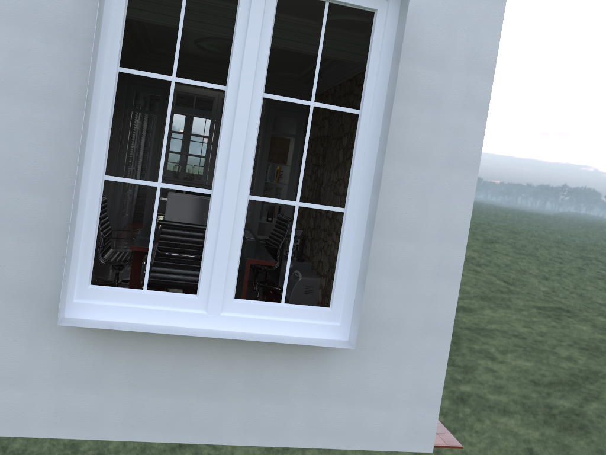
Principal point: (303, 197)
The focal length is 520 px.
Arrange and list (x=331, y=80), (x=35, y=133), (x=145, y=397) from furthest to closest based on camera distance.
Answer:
1. (x=331, y=80)
2. (x=145, y=397)
3. (x=35, y=133)

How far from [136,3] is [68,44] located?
94.9 inches

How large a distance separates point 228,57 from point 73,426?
531 cm

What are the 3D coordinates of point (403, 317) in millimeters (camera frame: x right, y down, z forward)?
(600, 716, 3137)

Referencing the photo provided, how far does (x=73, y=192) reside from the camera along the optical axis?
2718 mm

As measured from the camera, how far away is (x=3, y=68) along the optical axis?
103 inches

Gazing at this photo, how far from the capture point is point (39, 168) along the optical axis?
268cm

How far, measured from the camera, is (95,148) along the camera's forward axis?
2610 millimetres

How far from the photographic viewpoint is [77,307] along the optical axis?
8.64ft

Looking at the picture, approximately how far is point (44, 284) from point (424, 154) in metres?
2.21

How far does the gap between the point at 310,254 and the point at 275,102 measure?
8.88 feet

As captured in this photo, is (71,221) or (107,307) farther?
(107,307)

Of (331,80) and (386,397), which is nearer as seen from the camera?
(386,397)

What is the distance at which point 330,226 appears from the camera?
20.3ft

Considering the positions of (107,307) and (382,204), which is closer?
(107,307)

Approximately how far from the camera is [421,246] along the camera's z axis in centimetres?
313

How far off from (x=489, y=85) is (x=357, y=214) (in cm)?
114

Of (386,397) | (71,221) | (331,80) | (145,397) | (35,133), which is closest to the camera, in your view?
(71,221)

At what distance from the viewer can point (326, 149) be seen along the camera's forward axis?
22.7ft

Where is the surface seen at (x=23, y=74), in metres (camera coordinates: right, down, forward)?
(-1.40, -0.62, 2.63)

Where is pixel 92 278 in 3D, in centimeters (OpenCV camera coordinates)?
(-246, 94, 614)

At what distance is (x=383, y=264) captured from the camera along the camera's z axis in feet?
10.1

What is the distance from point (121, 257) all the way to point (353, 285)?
10.9ft
